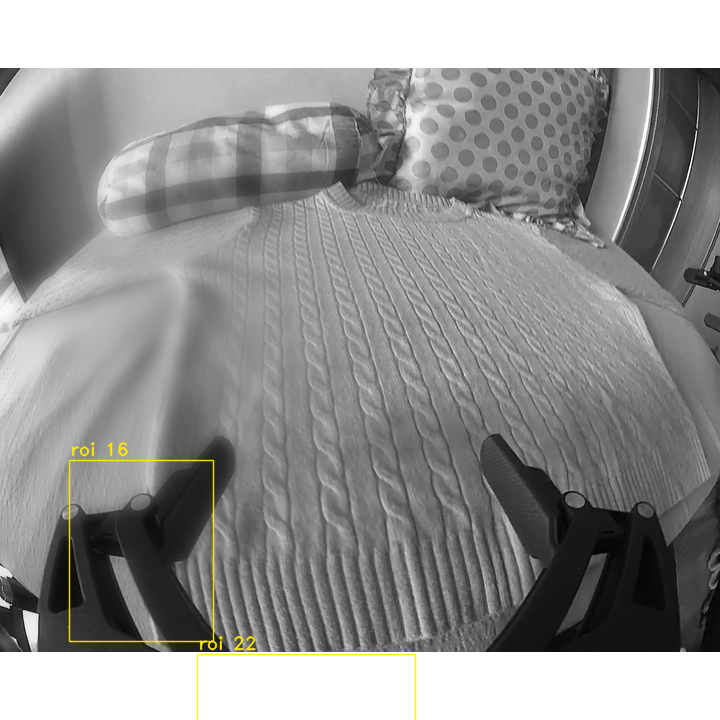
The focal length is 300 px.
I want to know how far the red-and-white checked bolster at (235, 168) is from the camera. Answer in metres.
0.297
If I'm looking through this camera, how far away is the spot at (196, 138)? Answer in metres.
0.271
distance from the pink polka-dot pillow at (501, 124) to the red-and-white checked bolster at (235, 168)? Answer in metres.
0.400
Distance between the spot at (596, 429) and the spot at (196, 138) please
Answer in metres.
0.529
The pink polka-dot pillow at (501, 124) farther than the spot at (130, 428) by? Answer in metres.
0.177
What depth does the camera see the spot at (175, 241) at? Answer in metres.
0.285
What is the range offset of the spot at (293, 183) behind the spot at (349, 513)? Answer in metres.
0.222
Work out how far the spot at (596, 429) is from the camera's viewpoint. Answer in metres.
0.146
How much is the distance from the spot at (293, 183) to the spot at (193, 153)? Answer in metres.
0.151
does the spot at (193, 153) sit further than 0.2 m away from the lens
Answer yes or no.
Yes.
